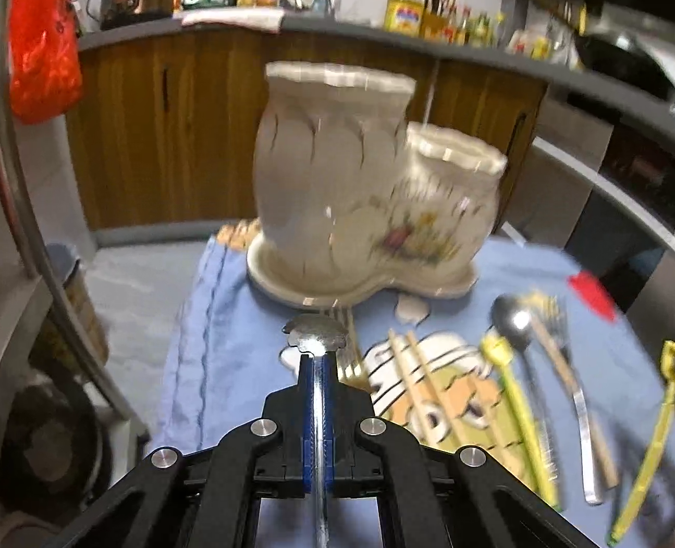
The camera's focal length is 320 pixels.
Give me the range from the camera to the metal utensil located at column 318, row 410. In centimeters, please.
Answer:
Somewhere near 9.1 cm.
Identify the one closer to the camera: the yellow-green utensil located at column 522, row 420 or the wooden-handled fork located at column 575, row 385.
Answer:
The yellow-green utensil is nearer the lens.
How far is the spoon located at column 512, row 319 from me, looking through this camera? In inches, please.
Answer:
Estimated at 9.1 in.
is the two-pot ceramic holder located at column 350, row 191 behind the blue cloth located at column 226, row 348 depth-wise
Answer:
no
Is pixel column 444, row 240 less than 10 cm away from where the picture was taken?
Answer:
no
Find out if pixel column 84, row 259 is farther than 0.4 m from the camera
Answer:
yes
